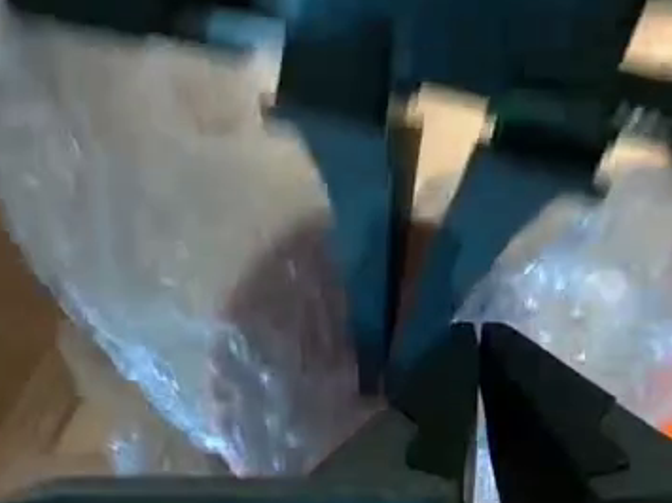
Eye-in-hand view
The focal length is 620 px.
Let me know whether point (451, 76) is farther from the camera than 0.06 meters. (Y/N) Y
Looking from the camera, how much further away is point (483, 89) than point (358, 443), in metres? 0.029
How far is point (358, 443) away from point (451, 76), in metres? 0.057
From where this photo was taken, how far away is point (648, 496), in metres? 0.044
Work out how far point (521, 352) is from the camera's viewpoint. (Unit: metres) 0.087
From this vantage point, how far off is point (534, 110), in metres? 0.094
